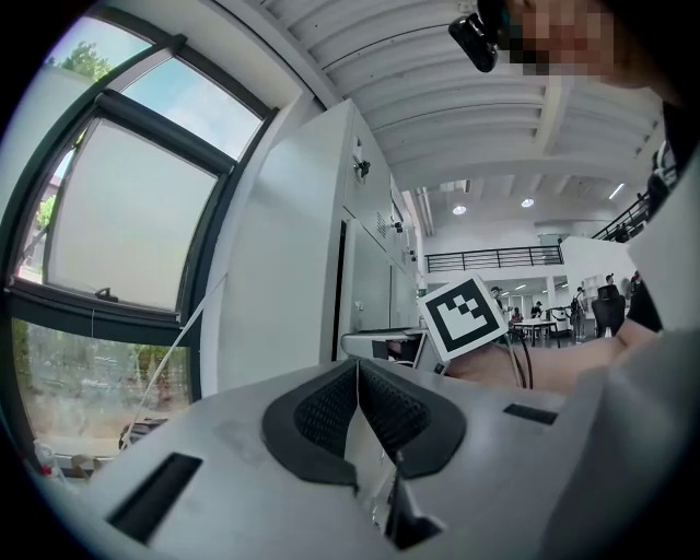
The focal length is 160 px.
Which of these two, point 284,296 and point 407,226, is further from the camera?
point 407,226

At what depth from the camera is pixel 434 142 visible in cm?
131.8

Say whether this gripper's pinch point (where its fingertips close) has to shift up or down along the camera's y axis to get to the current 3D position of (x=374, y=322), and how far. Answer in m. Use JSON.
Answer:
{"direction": "down", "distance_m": 0.040}

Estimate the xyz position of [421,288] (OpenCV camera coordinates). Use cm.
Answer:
(50.5, 6.4, 114.5)

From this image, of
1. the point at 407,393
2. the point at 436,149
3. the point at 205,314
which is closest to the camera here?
the point at 407,393

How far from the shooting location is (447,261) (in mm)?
6038

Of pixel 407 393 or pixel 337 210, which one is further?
pixel 337 210

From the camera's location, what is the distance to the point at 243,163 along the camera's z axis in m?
0.684

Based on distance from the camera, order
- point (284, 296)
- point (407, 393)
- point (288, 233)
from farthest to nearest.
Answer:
point (288, 233) → point (284, 296) → point (407, 393)

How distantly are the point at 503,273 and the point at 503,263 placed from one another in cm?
43.0

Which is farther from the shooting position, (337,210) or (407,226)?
(407,226)

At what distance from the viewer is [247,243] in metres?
0.406

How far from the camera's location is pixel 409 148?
4.744ft

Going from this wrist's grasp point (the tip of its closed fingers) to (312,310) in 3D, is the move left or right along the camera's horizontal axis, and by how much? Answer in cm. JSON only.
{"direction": "left", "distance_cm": 6.6}

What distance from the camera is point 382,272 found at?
1.434 feet

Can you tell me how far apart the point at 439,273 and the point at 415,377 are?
6955 millimetres

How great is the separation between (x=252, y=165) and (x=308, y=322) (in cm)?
85.2

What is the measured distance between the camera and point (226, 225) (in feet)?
1.907

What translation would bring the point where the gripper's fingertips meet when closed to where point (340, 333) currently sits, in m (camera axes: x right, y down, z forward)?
(-0.025, 0.029, 0.136)

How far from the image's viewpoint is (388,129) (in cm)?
127.6

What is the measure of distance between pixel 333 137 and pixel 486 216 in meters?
6.976

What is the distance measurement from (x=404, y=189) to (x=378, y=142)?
0.605m

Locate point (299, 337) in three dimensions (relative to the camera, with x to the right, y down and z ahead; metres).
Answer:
(-0.081, 0.088, 0.237)

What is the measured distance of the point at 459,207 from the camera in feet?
16.505

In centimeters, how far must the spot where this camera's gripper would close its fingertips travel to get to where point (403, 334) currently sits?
7.8

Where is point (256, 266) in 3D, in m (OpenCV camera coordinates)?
(-0.221, -0.030, 0.350)

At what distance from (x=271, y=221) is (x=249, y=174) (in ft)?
1.631
